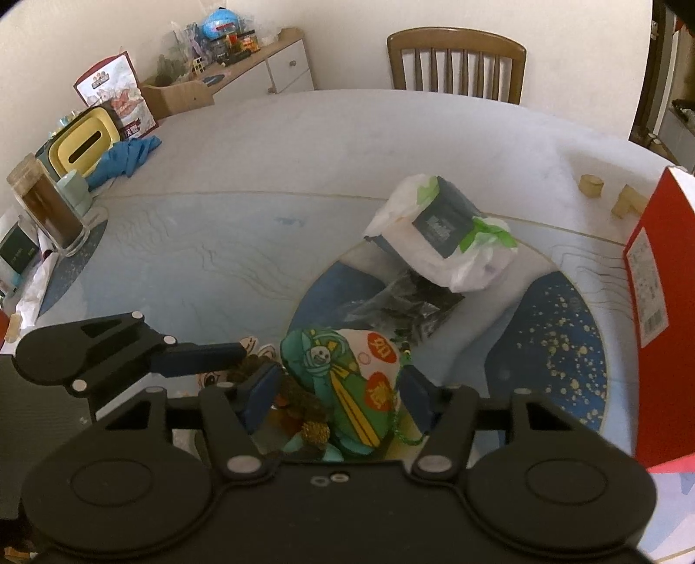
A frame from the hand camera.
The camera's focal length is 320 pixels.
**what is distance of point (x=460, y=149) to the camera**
34.3 cm

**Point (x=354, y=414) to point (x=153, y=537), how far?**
14.0 cm

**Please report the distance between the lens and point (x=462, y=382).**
19.8 cm

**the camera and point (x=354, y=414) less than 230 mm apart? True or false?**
True

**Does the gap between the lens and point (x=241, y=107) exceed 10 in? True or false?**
True

